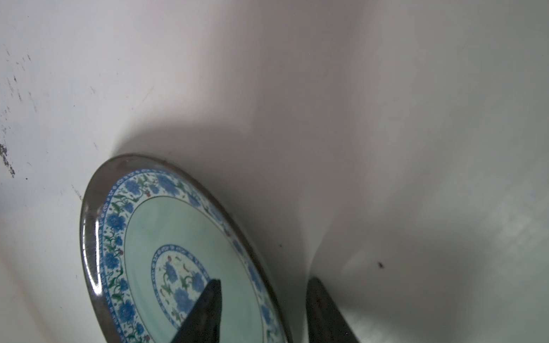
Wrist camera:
Depth ordering question: the spot at pixel (415, 268) in front of the teal-patterned plate seen at (165, 239) relative to the camera?
yep
Camera-to-spot at pixel (151, 49) range? Use a full sentence.
In camera coordinates, the spot at pixel (151, 49) has a depth of 0.112 m.
Which has the larger distance to the camera, the spot at pixel (266, 135) or the spot at pixel (13, 306)? Use a full sentence.
From the camera's viewpoint, the farther of the spot at pixel (266, 135) and the spot at pixel (13, 306) is the spot at pixel (13, 306).
Which is closest to the camera between the spot at pixel (17, 109) and the spot at pixel (315, 183)? Use a full sentence.
Of the spot at pixel (17, 109) and the spot at pixel (315, 183), the shallower in depth is the spot at pixel (315, 183).
